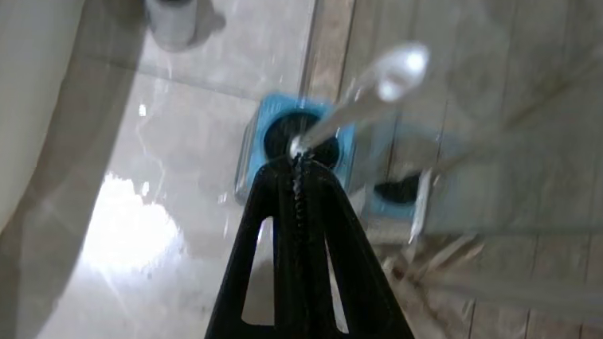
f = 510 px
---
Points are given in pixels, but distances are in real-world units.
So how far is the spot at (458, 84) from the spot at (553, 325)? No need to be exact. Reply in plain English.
~14 inches
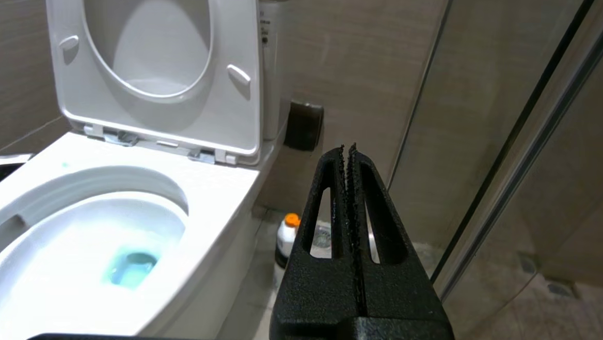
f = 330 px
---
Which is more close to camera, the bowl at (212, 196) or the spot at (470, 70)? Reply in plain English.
I'd say the bowl at (212, 196).
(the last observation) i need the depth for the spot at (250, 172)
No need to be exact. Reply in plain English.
I'd estimate 26 inches.
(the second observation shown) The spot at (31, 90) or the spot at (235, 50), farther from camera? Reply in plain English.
The spot at (31, 90) is deeper.
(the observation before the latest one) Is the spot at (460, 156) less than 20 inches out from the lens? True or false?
False
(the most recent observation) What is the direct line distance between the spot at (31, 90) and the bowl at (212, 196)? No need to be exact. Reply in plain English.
I'd say 27 inches.
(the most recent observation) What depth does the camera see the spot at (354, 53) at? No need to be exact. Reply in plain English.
Somewhere near 32 inches.
